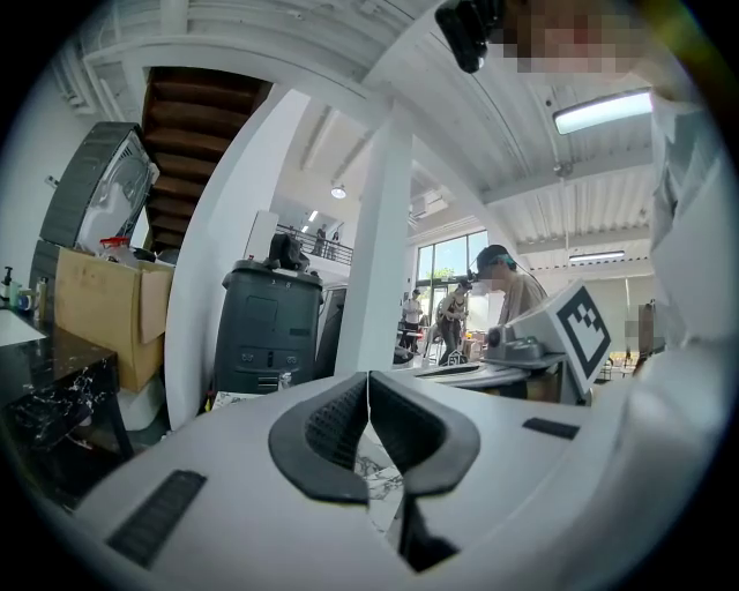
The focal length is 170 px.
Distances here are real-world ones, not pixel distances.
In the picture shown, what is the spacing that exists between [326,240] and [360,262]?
19.879 ft

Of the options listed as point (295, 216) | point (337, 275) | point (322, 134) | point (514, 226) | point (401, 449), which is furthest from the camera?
point (337, 275)

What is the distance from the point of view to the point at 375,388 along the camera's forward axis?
9.5cm

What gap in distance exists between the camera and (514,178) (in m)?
1.475

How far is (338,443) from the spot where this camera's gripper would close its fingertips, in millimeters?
51

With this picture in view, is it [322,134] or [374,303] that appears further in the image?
[322,134]

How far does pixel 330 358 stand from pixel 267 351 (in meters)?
0.564

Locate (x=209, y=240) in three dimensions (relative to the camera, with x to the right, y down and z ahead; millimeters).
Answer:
(-775, -244, 658)

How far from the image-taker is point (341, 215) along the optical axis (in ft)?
19.709

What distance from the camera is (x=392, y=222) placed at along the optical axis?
2.897 feet

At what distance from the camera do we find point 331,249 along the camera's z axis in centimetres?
671.5

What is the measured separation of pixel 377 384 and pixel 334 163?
5.879 meters

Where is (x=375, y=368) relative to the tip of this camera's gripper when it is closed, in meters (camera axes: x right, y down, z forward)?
(0.029, 0.321, 0.674)

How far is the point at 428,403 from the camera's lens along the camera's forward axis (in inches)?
2.58

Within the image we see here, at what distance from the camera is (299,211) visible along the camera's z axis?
5.529 meters

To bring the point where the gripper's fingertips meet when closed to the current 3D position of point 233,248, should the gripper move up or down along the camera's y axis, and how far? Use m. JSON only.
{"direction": "up", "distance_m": 0.391}

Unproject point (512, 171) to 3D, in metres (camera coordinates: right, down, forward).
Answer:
(1.642, -1.361, 1.400)

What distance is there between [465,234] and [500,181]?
17.261 feet

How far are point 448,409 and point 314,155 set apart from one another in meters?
5.763

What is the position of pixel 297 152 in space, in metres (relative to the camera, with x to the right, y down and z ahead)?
(-2.002, -3.912, 3.964)

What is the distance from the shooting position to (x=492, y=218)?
204.9cm

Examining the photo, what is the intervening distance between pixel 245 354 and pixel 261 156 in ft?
4.598

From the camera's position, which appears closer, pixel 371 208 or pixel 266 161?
pixel 371 208

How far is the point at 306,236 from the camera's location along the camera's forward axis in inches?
238.98

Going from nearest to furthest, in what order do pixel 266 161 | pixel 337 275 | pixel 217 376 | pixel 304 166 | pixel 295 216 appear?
pixel 217 376, pixel 266 161, pixel 304 166, pixel 295 216, pixel 337 275

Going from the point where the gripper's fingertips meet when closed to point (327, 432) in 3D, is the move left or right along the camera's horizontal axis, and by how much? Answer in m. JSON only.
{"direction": "left", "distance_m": 0.027}

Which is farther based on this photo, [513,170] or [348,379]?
[513,170]
